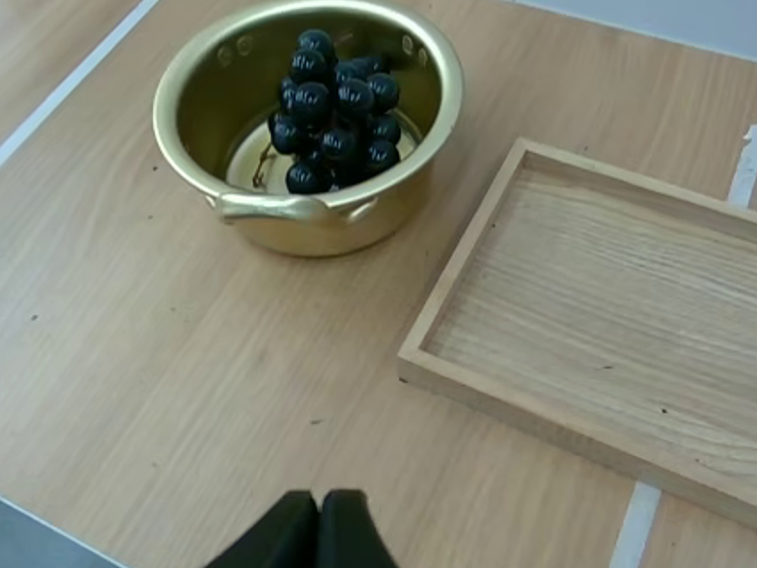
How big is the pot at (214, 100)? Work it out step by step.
True size ≈ 16.0 cm
Edge pixels: (228, 16), (412, 211)
Size in pixels = sqrt((412 - 228)^2 + (211 - 16)^2) = 268 px
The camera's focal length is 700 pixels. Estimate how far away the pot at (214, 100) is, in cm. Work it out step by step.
Depth = focal length * true size / size in pixels = 700 * 16.0 / 268 = 41.8 cm
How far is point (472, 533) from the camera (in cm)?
31.9
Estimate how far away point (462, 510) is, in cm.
32.5
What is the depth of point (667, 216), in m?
0.389
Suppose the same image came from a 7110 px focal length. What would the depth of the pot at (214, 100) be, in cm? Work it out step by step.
Depth = focal length * true size / size in pixels = 7110 * 16.0 / 268 = 424.5 cm
